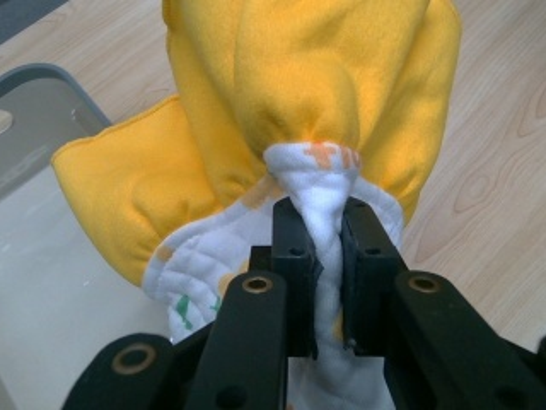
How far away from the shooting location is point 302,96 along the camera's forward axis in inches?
3.35

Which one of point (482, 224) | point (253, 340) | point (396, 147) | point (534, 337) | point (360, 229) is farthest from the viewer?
point (482, 224)

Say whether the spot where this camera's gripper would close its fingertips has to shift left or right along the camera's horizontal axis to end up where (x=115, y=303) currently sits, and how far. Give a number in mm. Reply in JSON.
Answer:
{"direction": "left", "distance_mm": 137}

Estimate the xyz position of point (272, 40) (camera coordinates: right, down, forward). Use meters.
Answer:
(0.000, -0.039, 0.088)

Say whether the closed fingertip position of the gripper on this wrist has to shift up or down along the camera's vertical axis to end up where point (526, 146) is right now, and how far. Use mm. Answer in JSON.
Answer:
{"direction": "up", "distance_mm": 59}

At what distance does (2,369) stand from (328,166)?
0.323 meters

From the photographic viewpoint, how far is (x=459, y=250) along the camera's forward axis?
0.292 m

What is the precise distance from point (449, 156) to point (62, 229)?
0.343 m

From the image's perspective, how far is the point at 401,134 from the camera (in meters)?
0.107

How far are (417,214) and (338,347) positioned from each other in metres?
0.242

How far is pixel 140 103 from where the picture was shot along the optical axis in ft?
1.204

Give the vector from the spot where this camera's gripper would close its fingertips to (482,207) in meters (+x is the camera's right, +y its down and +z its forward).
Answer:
(0.162, -0.005, 0.190)

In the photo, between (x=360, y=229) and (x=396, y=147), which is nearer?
(x=360, y=229)

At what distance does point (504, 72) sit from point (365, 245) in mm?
362

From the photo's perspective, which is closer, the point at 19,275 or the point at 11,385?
the point at 11,385

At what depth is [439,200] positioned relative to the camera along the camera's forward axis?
1.010 ft

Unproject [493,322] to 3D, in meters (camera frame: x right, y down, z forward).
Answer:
(0.164, 0.087, 0.270)

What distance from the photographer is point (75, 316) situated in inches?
11.56

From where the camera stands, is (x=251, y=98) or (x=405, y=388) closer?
(x=405, y=388)

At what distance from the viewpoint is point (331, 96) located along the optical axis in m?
0.085

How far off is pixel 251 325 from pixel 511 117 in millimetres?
363

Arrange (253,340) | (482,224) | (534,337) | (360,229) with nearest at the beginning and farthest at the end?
(253,340), (360,229), (534,337), (482,224)

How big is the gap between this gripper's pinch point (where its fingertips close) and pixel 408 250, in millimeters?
208

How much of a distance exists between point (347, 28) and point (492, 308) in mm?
265

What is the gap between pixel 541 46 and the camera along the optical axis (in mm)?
356

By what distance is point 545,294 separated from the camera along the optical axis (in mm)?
274

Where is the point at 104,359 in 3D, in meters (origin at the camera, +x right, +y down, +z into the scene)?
(-0.025, 0.023, 0.056)
